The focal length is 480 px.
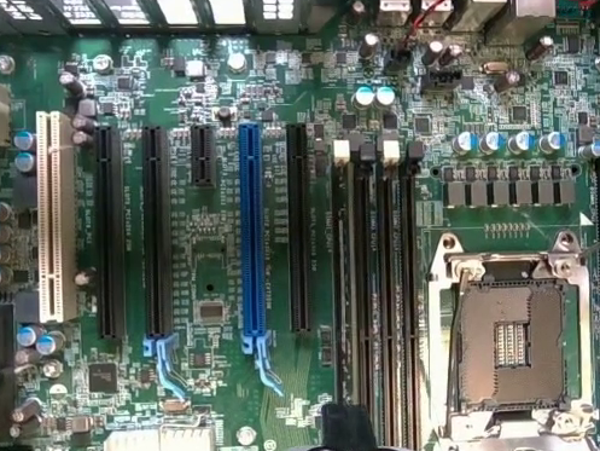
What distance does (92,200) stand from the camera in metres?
0.208

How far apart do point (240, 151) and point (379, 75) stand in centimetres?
7.3

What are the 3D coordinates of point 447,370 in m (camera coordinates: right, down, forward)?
(0.066, 0.065, 0.210)

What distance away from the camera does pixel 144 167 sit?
201 millimetres

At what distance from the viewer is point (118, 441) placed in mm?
196

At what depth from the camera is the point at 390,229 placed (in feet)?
0.690

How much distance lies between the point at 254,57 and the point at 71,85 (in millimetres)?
78

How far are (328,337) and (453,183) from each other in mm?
88

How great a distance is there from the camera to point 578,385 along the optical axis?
0.705ft

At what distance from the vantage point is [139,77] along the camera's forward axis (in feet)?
0.694

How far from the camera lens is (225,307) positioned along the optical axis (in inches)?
8.23

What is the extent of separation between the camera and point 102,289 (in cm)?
20.0

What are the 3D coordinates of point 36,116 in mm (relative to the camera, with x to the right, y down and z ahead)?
(-107, -44, 194)

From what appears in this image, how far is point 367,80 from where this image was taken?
21.6 cm

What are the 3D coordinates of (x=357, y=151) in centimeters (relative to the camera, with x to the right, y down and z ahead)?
(2.5, -3.2, 20.7)

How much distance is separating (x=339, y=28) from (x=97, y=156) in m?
0.120

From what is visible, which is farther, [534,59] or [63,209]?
[534,59]

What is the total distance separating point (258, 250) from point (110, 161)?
0.073m

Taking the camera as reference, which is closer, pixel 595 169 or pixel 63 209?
pixel 63 209

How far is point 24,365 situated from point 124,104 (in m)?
0.120
